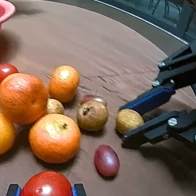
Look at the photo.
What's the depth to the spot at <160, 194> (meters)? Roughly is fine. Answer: 0.16
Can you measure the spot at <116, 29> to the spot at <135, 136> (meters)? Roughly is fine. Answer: 0.31
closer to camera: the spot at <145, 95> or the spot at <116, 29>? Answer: spot at <145, 95>
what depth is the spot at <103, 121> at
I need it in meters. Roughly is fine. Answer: 0.18
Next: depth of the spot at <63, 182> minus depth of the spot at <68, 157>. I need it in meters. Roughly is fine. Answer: -0.04
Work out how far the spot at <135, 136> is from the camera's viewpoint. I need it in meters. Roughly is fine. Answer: 0.18
